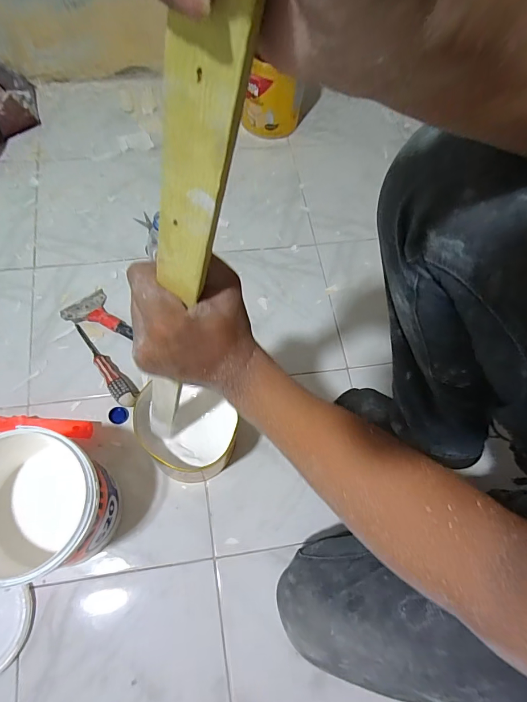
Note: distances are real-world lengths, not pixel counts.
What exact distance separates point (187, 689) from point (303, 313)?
2.210ft

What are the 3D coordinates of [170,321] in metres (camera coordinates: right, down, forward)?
(-0.062, -0.018, 0.252)

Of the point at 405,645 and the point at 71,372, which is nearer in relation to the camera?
the point at 405,645

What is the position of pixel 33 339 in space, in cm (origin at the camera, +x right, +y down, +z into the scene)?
(-44.6, -1.9, 72.1)

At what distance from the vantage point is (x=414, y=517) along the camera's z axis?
0.857 ft

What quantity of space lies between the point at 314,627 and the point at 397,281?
416 millimetres

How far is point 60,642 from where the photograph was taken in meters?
0.52

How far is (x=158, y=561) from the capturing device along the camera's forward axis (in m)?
0.57

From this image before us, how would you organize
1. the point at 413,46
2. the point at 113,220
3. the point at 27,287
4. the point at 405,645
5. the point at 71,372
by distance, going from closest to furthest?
the point at 413,46
the point at 405,645
the point at 71,372
the point at 27,287
the point at 113,220

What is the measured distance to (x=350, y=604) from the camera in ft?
1.40

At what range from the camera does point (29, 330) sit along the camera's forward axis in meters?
0.73

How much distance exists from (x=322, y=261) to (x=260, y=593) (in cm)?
66.5

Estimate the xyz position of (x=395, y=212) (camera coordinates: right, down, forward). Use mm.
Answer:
(112, -116, 349)

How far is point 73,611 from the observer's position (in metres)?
0.53

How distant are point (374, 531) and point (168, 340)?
201mm

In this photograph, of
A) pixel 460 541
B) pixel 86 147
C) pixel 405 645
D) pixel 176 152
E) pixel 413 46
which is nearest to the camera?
pixel 413 46

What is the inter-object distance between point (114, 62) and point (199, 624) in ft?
4.24

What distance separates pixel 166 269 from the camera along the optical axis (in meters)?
0.25

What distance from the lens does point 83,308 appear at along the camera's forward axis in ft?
2.42

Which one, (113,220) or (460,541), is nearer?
(460,541)

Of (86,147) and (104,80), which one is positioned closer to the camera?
(86,147)

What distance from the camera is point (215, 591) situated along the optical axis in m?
0.56

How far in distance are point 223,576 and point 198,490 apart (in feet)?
0.47
